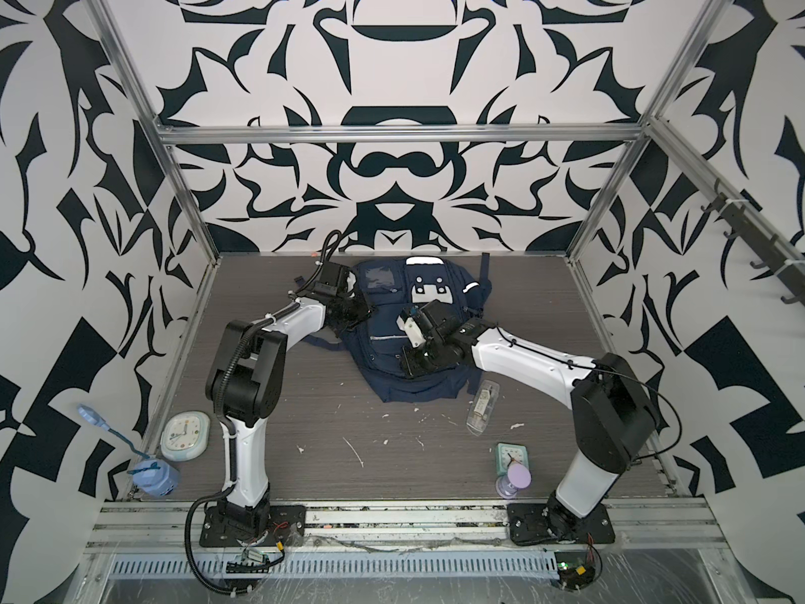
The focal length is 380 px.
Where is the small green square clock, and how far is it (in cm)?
(507, 454), 82.8 cm
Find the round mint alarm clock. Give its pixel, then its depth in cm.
(187, 429), 85.3 cm
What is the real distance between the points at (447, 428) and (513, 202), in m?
0.698
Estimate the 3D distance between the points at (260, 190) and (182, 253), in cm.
29.1
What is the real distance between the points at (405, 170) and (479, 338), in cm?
61.1
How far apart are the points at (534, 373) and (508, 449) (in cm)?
36.7
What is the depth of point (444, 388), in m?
0.902
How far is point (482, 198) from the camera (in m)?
1.148
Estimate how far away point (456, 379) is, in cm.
92.0
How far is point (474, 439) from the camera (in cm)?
87.2
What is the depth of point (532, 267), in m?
1.251
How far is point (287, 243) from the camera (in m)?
1.251
